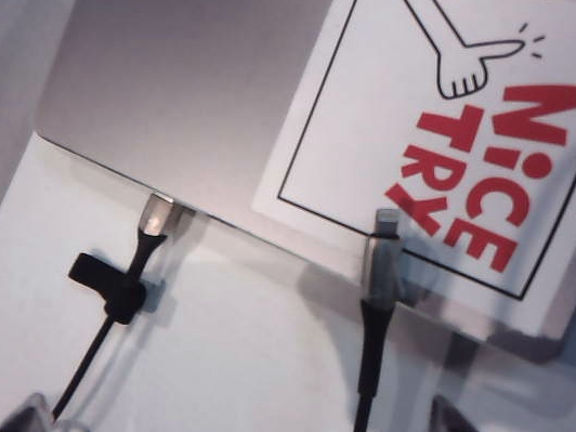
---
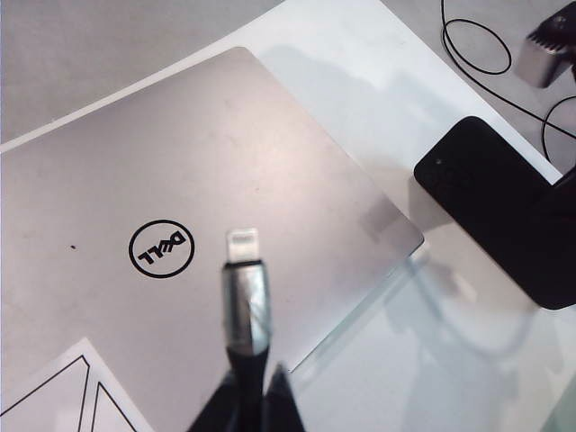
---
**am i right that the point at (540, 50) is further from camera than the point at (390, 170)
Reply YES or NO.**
NO

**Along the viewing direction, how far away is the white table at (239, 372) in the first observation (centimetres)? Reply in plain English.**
Somewhere near 18.0 centimeters.

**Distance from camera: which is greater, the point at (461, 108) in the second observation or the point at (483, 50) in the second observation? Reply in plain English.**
The more distant is the point at (483, 50) in the second observation.

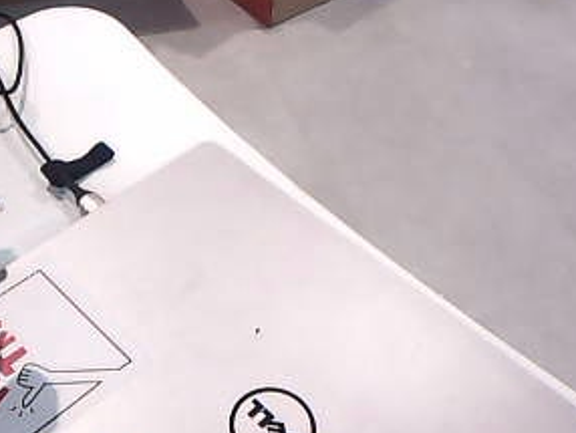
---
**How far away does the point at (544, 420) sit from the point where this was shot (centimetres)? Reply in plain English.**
Around 45.7 centimeters.

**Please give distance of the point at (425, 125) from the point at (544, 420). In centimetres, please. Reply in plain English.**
Around 123.7 centimeters, point to point.

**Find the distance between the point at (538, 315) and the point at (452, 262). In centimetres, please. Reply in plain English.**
My estimate is 14.3 centimeters.

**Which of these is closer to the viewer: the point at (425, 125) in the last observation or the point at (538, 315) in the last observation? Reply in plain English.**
The point at (538, 315) in the last observation is the nearer one.

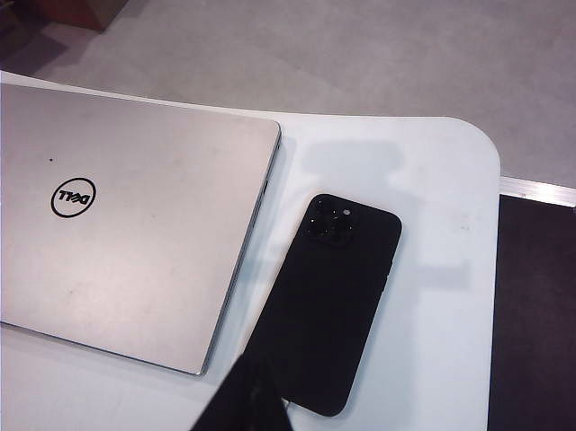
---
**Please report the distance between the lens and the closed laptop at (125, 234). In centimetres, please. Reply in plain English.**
34.3 centimeters, roughly.

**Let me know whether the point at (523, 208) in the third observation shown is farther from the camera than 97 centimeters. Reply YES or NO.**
YES

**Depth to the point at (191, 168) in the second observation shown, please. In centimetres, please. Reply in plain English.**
Maybe 29.5 centimeters.

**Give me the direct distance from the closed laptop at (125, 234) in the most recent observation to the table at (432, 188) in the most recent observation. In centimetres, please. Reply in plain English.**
Approximately 26.5 centimeters.

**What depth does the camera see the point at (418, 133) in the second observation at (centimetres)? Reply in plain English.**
39.1 centimeters.

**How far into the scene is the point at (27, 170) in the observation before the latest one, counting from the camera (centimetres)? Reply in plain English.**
Somewhere near 56.1 centimeters.

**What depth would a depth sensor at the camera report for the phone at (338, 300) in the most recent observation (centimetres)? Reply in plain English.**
Close to 31.0 centimeters.

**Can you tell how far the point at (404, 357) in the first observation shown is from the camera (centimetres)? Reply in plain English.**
Estimated at 15.2 centimeters.

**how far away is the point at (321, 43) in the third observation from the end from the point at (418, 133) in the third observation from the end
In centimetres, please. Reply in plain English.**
Roughly 13.3 centimeters.

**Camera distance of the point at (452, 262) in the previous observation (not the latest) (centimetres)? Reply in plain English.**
Roughly 145.4 centimeters.

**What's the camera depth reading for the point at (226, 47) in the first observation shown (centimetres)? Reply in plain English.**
That's 17.9 centimeters.

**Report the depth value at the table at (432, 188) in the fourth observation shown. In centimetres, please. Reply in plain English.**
35.8 centimeters, roughly.

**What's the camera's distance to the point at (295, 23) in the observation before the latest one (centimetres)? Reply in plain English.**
Roughly 183.9 centimeters from the viewpoint.

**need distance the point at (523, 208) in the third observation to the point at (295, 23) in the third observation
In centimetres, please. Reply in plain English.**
Around 60.1 centimeters, point to point.

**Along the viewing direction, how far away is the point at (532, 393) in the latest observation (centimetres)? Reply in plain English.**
Its depth is about 39.6 centimeters.

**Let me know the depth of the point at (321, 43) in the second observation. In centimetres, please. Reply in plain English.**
Roughly 41.0 centimeters from the viewpoint.

